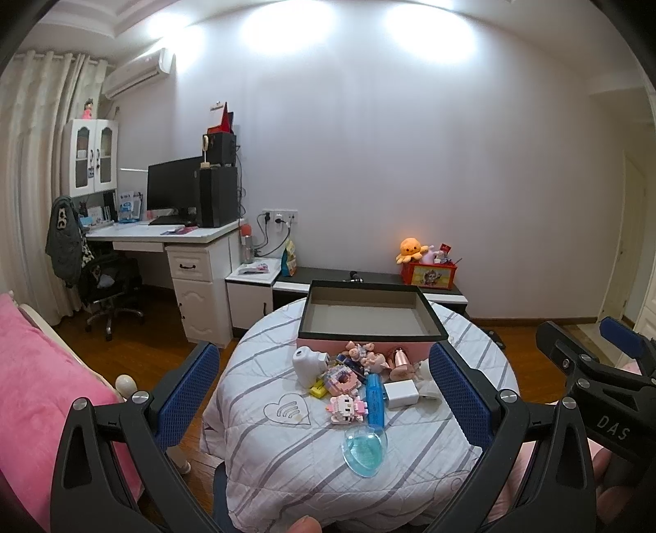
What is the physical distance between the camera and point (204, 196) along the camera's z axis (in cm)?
134.9

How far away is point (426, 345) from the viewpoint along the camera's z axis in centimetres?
42.8

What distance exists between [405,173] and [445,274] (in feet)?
2.298

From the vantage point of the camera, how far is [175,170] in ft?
4.891

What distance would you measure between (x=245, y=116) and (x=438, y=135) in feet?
4.353

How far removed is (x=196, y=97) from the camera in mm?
1446

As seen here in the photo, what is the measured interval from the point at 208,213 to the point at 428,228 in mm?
1423

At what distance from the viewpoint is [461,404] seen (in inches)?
2.93

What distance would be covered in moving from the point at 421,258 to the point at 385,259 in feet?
0.957

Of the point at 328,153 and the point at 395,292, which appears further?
the point at 328,153

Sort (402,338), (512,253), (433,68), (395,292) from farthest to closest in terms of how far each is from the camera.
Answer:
(512,253) > (433,68) > (395,292) > (402,338)

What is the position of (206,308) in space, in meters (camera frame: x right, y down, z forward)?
(-0.691, 0.231, 1.385)

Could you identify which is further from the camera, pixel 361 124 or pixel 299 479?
pixel 361 124

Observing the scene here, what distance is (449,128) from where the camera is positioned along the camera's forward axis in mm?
1352

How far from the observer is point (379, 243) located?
1.684 meters

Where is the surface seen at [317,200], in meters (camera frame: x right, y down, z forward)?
(-0.028, -0.457, 1.634)

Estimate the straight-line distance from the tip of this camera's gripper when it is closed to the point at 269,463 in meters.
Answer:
0.253

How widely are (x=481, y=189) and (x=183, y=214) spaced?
2.179 meters

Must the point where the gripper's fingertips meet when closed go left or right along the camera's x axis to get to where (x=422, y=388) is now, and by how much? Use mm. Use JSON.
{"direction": "right", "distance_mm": 156}

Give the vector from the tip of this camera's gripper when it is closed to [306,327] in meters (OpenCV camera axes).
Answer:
(-0.033, 0.084, 0.377)

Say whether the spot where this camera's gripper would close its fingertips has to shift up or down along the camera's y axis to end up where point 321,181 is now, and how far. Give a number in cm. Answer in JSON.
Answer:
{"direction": "up", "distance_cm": 61.6}

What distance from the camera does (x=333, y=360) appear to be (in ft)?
1.297

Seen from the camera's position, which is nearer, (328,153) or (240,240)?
(328,153)

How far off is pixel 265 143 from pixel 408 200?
103.2 centimetres

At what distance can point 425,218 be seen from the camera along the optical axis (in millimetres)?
1586

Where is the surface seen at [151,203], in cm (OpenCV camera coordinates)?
(-132.3, -51.4, 159.0)

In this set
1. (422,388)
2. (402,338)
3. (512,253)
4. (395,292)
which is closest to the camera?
(422,388)
